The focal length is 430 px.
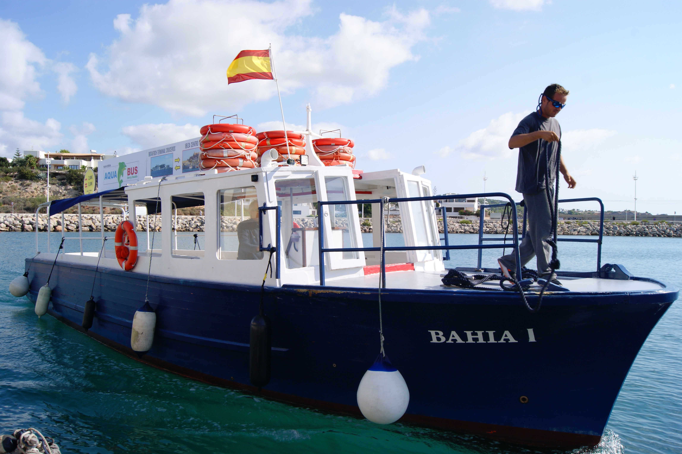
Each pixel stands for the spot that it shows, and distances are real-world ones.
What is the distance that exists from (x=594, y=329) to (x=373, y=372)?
76.8 inches

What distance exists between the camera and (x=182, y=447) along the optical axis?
4488 millimetres

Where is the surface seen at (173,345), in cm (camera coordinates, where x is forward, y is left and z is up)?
(588, 227, -160)

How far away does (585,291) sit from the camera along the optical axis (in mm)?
3662

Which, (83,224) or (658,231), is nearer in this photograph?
(83,224)

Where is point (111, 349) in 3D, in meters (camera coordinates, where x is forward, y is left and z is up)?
(7.64, 4.05, -2.15)

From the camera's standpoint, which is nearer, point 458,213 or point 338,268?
point 338,268

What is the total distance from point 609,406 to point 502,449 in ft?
3.43

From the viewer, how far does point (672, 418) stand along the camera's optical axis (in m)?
5.39

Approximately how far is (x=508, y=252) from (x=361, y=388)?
42.7 feet

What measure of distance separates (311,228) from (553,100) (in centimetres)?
318

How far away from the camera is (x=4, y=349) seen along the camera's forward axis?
780 cm

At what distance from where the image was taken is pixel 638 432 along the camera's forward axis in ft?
16.5

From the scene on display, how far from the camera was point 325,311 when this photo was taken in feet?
14.4

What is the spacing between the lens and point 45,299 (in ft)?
30.9

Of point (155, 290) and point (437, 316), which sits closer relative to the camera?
point (437, 316)

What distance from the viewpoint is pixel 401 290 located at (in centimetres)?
400

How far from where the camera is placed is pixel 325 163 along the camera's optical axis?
7027 millimetres

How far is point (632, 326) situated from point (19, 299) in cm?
1460

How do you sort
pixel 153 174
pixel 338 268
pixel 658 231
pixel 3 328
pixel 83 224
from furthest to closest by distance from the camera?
pixel 658 231, pixel 83 224, pixel 153 174, pixel 3 328, pixel 338 268

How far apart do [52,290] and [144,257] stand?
462cm

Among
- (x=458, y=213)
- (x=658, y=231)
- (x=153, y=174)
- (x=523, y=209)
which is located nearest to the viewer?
(x=523, y=209)

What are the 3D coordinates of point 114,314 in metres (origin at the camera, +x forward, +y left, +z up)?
(7.07, 3.69, -1.43)
